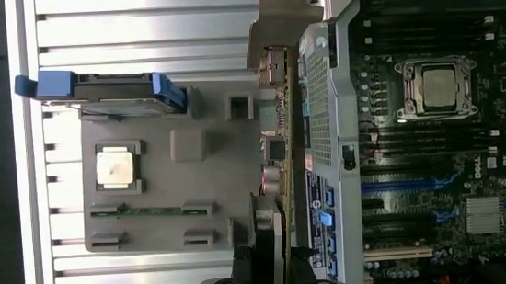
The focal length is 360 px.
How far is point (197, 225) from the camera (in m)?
0.451
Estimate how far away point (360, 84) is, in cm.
43.8
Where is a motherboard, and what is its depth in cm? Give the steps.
Pixel: (452, 87)
Edges: (448, 15), (456, 267)
Apparent size = sqrt((456 - 448)**2 + (267 - 15)**2) = 252 px
Actual size ~ 30.9 cm
Distance from the camera = focal length * actual size / apparent size = 360 * 30.9 / 252 = 44.1 cm
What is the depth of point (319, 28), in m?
0.301
